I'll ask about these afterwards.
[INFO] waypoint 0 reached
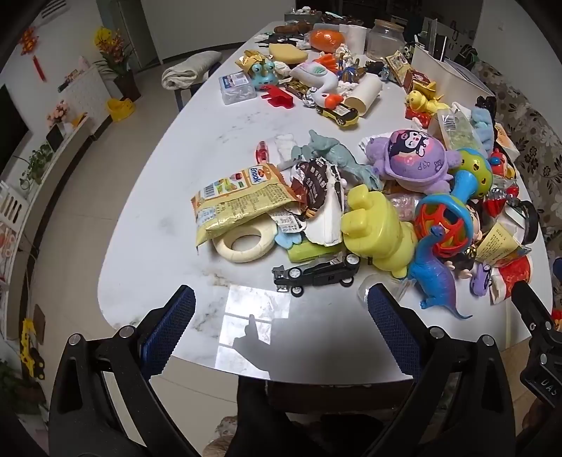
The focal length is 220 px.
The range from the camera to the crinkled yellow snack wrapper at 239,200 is 199 mm.
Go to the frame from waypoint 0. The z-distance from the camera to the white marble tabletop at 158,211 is 243 mm.
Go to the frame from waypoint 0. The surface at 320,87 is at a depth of 293 mm.
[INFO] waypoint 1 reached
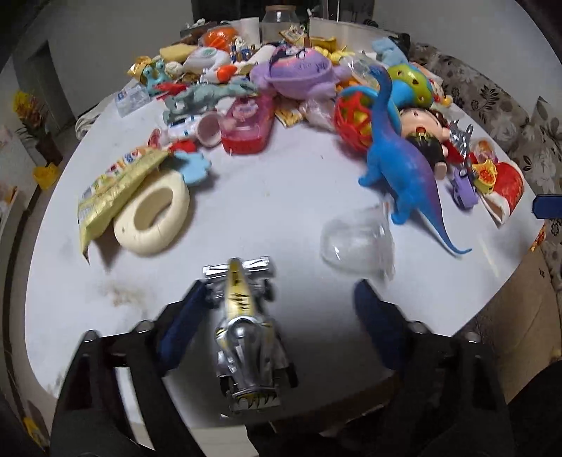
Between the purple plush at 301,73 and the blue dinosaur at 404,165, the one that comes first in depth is the blue dinosaur.
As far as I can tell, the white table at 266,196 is 152 mm from the camera.
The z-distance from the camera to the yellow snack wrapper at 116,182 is 121 mm.
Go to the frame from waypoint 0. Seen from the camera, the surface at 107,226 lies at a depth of 1082 mm.
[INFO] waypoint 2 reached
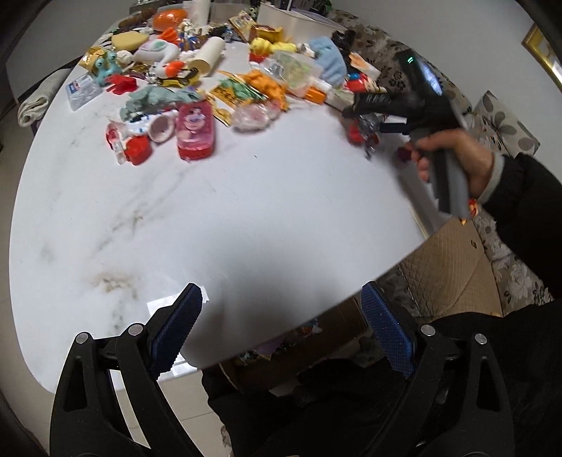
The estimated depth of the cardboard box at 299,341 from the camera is 737 mm.
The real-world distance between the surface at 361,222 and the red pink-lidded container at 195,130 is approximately 198 mm.
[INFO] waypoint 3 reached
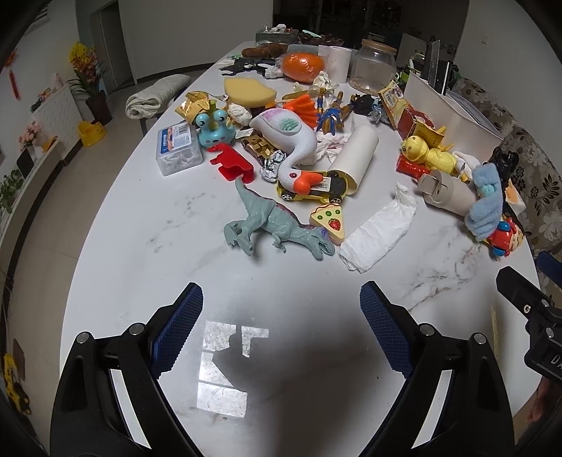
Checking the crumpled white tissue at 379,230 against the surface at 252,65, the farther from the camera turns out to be the surface at 252,65.
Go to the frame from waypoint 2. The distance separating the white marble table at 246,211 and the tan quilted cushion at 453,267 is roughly 993 mm.
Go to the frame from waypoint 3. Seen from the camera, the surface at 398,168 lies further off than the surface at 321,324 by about 103 mm.
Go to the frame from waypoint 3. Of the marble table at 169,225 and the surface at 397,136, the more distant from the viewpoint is the surface at 397,136.
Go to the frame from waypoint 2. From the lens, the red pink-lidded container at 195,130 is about 188 mm away.
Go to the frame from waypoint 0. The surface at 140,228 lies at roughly 233 mm from the camera.
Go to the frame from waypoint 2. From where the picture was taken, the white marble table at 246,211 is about 194 mm away.
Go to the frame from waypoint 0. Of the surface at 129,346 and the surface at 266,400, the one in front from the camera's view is the surface at 129,346.
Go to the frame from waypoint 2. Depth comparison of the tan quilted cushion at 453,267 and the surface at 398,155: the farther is the tan quilted cushion at 453,267.
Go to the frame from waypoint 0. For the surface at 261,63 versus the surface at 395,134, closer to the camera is the surface at 395,134.
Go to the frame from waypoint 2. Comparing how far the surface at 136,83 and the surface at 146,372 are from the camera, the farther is the surface at 136,83.
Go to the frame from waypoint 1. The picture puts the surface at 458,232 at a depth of 137 mm.
